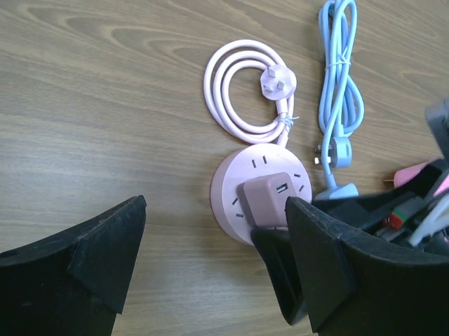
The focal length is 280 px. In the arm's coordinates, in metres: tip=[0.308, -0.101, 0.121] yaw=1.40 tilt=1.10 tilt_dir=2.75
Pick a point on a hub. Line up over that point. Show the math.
Hub: at (239, 173)
Where the gripper would land: (172, 208)
Error right in the picture: about 0.055 m
Error up in the picture: about 0.032 m
Picture right, in the arm's axes = (cos(yaw), sin(yaw)) = (cos(1.40), sin(1.40)) = (0.170, 0.985)
Picture up, in the arm's axes = (-sin(yaw), cos(yaw)) = (-0.985, 0.170)
Move = error right * picture right + error up * picture up = 0.055 * (0.170, 0.985) + 0.032 * (-0.985, 0.170) = (-0.022, 0.060) m
Goal = tip + move = (0.308, -0.101) + (-0.022, 0.060) = (0.286, -0.041) m
Distance to move = sqrt((-0.022)^2 + 0.060^2) = 0.064 m
Lined up to begin with (within 0.02 m)? 0.064 >= 0.02, so no
